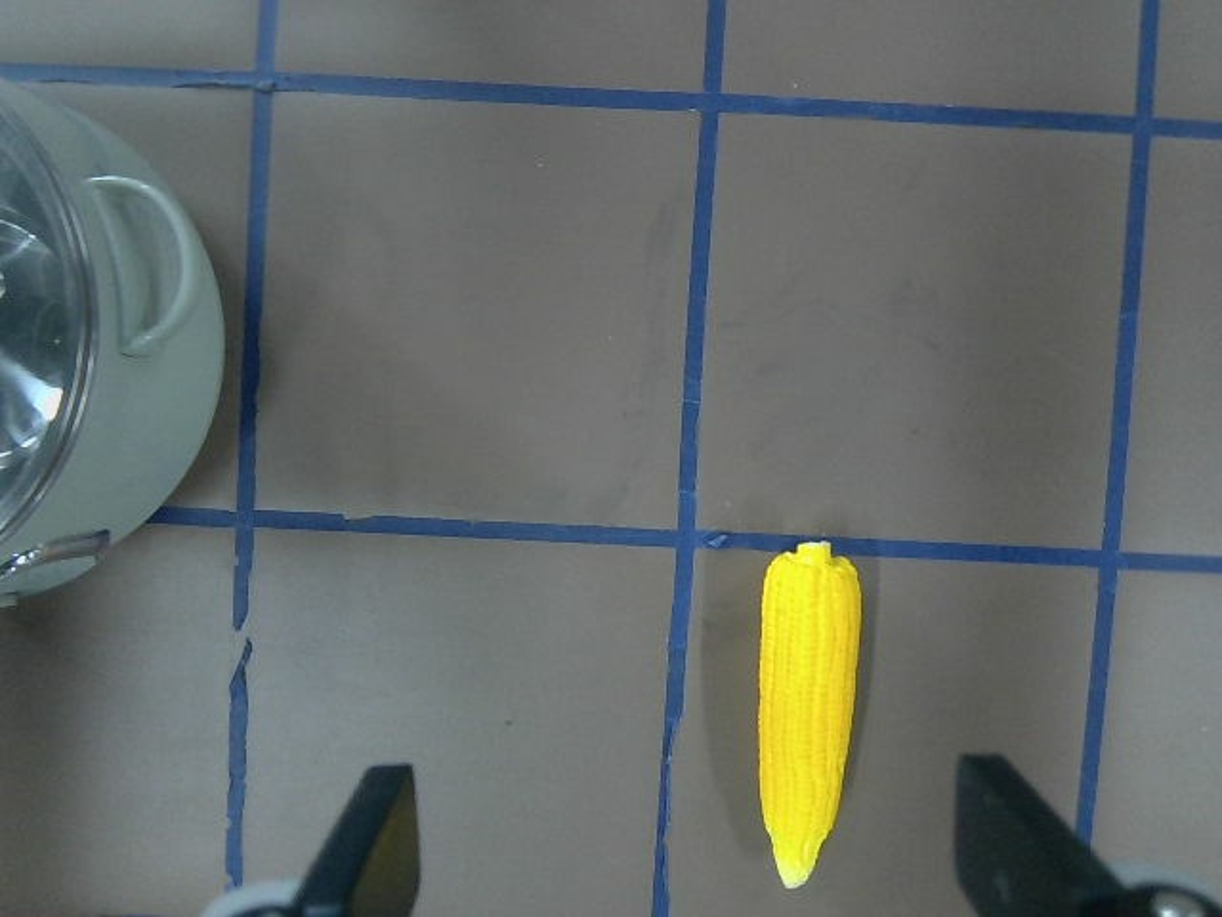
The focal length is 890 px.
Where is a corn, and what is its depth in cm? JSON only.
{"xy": [812, 591], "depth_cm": 44.8}
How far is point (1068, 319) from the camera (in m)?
0.480
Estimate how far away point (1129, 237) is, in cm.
47.7
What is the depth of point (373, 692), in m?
0.494
